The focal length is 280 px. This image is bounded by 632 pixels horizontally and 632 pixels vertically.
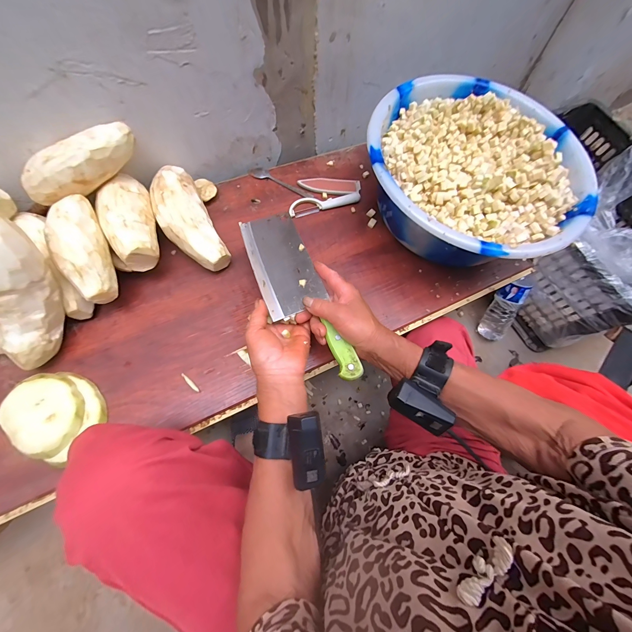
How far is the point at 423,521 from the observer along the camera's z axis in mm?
257

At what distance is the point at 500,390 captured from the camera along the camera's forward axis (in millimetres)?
308

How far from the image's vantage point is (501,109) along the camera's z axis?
489 mm

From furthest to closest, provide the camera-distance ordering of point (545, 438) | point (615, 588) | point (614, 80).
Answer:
point (614, 80), point (545, 438), point (615, 588)

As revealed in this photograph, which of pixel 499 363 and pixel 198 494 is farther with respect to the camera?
pixel 499 363

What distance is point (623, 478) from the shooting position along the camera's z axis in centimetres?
21.8

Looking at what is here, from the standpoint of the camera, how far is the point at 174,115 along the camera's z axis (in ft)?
1.42

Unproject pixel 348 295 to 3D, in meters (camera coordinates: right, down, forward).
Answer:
(0.041, -0.026, 0.365)

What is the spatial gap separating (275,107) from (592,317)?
2.408 feet

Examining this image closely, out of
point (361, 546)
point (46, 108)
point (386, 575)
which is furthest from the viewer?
point (46, 108)

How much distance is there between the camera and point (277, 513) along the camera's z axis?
0.906 feet

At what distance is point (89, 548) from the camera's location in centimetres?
22.3

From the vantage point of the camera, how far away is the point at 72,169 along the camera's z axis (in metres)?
0.37

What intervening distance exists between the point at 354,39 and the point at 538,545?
2.237 feet

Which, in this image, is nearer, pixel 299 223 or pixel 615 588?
pixel 615 588

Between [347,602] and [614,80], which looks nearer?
[347,602]

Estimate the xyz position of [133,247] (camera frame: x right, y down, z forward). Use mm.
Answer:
(-246, -93, 383)

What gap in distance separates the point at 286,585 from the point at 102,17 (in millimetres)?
618

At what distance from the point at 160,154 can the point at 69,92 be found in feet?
0.40

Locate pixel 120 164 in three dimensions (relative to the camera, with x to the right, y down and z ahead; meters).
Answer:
(-0.279, -0.216, 0.407)

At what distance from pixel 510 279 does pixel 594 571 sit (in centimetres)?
46.0

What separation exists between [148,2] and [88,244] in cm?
29.0

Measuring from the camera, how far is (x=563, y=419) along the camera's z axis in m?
0.28
